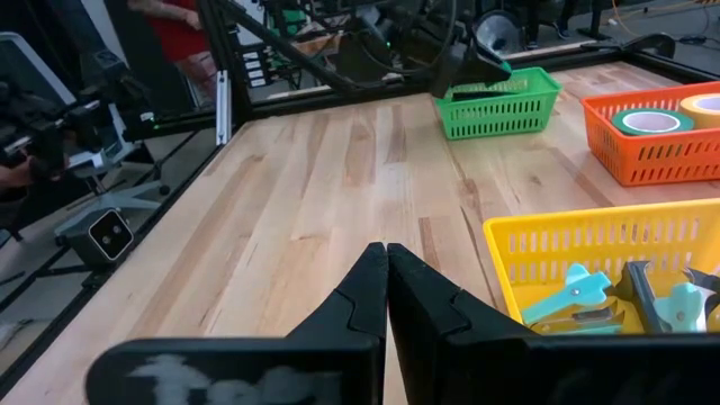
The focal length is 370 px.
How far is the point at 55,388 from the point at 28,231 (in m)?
2.753

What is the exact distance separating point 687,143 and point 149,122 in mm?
869

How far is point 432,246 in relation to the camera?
32.4 centimetres

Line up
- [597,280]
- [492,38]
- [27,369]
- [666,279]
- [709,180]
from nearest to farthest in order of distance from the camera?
[597,280]
[666,279]
[27,369]
[709,180]
[492,38]

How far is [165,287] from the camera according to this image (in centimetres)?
34.4

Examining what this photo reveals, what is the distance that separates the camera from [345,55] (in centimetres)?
42.4

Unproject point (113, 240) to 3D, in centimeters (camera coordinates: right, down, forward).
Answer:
(-25.7, 4.0, 38.1)

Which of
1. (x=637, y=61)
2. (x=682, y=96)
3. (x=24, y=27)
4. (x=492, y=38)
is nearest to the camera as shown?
(x=682, y=96)

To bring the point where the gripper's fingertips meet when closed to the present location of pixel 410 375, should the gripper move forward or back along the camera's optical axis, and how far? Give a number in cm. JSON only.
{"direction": "back", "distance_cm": 2.7}

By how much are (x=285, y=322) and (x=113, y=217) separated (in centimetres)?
24.2

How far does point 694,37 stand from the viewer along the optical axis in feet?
10.443

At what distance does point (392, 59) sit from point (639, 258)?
0.323m

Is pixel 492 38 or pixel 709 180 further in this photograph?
pixel 492 38

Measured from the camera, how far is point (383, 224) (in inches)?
14.47

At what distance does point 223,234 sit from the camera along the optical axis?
405 mm

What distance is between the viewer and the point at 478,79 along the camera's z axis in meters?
0.481

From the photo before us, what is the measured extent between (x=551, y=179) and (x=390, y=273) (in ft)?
1.153

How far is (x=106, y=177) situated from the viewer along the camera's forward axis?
276.0 cm

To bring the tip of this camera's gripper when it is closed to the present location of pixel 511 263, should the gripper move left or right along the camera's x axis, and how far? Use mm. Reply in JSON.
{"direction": "right", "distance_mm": 99}

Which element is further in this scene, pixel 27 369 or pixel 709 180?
pixel 709 180

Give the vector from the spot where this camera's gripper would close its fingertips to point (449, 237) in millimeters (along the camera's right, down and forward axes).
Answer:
(72, 14, 221)

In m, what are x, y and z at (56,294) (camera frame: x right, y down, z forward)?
(-1.412, 0.432, 1.701)

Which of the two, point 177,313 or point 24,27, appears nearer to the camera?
point 177,313

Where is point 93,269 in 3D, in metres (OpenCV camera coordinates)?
(-0.278, 0.071, 0.382)

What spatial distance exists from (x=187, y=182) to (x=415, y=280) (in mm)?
536

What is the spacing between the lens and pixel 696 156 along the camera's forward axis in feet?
1.026

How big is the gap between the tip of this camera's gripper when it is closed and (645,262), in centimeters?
19.9
